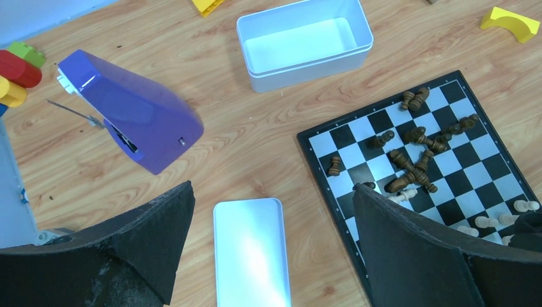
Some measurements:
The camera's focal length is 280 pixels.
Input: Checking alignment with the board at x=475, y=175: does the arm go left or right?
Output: Confirmed: right.
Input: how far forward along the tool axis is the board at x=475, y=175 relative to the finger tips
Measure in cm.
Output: Approx. 15.0 centimetres.
